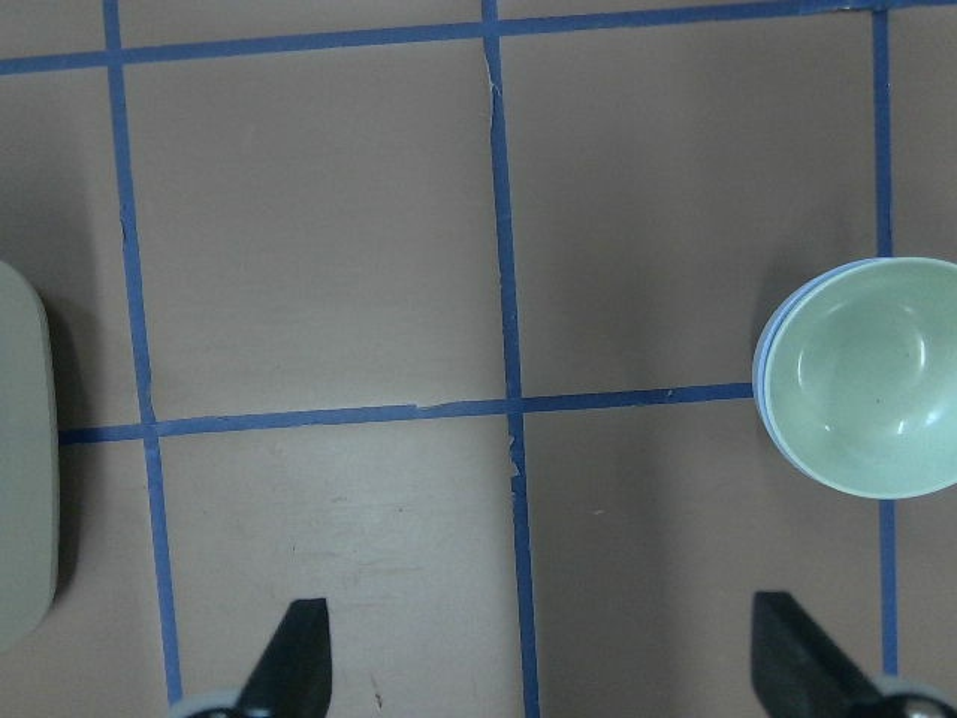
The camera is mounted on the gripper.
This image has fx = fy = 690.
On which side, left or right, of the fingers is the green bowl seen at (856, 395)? Right.
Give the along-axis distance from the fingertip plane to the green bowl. About 28.4 centimetres.
